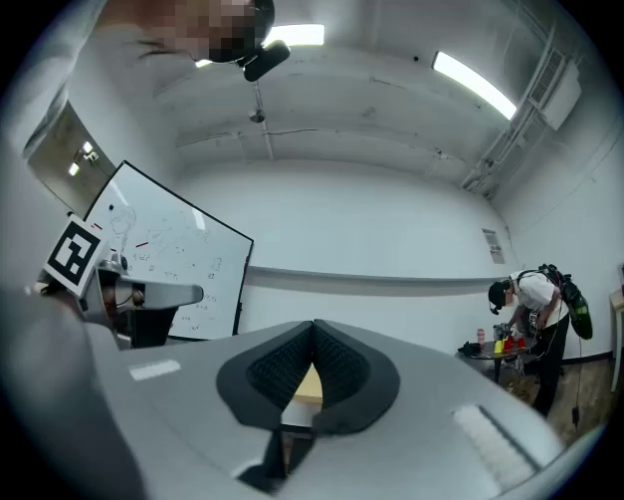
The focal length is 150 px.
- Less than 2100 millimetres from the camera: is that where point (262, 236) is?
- Yes
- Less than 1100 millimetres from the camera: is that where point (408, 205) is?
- No
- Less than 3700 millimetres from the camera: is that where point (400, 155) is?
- Yes
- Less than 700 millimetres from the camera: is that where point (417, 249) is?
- No
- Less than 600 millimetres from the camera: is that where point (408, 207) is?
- No
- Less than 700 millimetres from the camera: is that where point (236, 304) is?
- No
